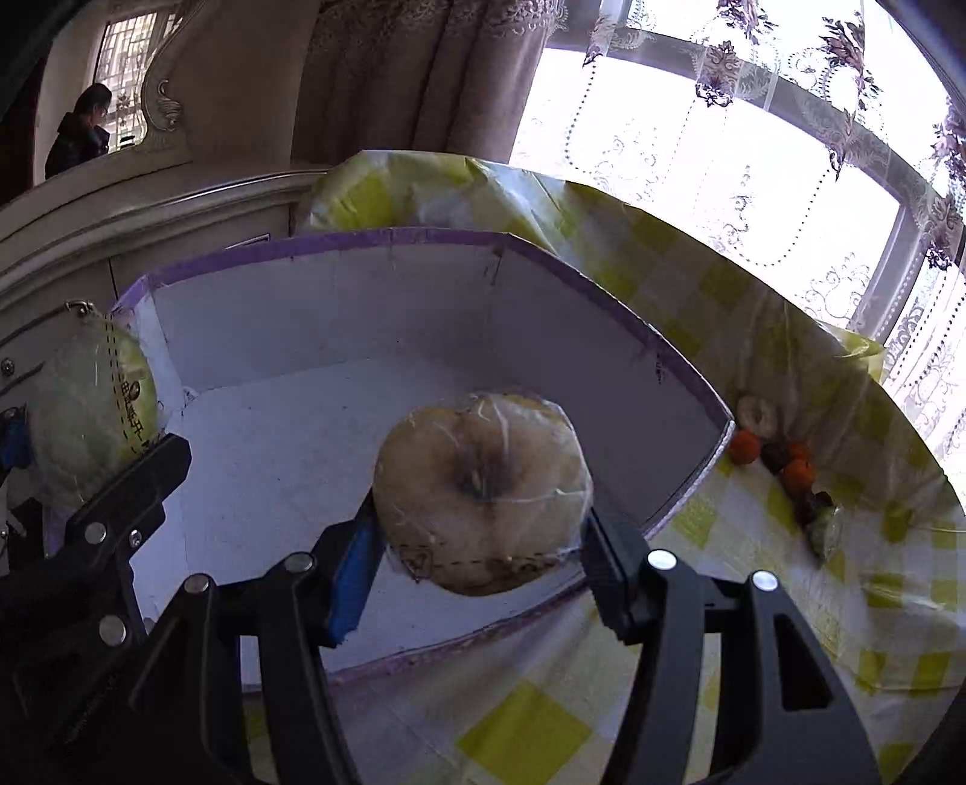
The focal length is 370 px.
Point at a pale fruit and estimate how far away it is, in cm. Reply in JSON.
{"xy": [484, 491], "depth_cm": 9.8}
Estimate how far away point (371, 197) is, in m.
0.267
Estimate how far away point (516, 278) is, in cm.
31.5
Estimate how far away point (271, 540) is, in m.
0.186
